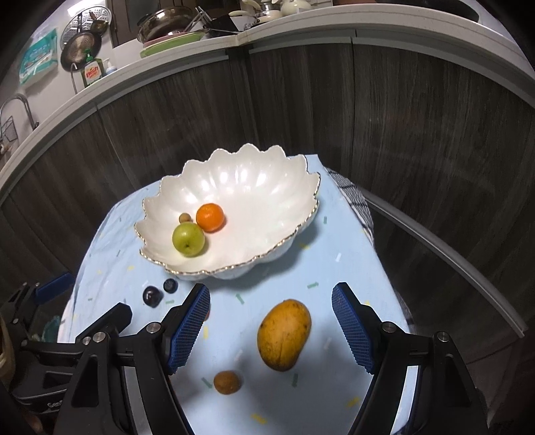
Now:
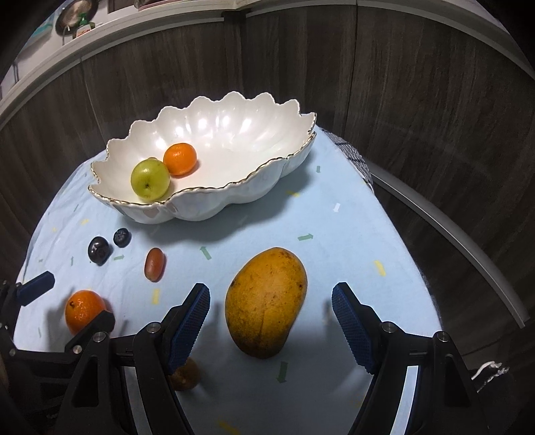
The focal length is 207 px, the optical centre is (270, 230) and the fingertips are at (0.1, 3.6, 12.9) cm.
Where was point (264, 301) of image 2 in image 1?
[282, 337]
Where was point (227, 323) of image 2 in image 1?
[259, 350]
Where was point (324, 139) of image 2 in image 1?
[331, 186]
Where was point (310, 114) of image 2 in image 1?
[315, 175]
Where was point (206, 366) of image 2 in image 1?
[245, 378]
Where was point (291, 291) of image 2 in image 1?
[299, 330]
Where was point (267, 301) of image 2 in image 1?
[284, 336]
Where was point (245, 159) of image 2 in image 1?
[264, 213]
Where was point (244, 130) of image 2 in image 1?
[260, 183]
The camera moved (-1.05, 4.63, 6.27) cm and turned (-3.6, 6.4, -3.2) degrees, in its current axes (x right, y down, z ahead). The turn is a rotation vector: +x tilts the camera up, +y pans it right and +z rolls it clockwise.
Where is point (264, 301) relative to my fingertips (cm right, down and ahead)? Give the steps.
Match in image 1: (282, 337)
Lens distortion: too large to triangulate
Estimated depth ≈ 11.5 cm
Right of the camera ≈ -0.4 cm
Down from the camera ≈ 4.2 cm
From the fingertips = (right, down, depth) - fingertips = (-0.4, 4.2, 11.5) - (0.1, 3.6, 12.9) = (-0.5, 0.6, -1.4) cm
Between the fingers? yes
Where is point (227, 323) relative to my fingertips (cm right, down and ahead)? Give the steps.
Match in image 1: (259, 350)
Lens distortion: too large to triangulate
Estimated depth ≈ 12.0 cm
Right of the camera ≈ -2.8 cm
Down from the camera ≈ 5.9 cm
From the fingertips = (right, down, depth) - fingertips = (-2.8, 5.9, 12.0) - (0.1, 3.6, 12.9) = (-2.9, 2.3, -0.9) cm
Between the fingers? no
